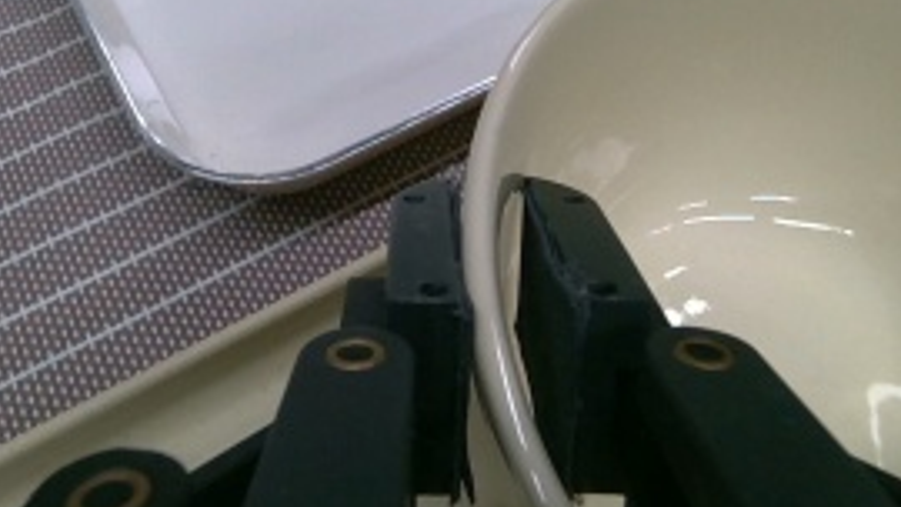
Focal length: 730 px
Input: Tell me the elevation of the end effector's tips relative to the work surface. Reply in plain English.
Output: The tips are 3.8 cm up.
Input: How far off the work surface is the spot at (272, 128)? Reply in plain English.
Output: It's 0.0 cm up.
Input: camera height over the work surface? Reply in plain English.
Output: It's 14.0 cm up.
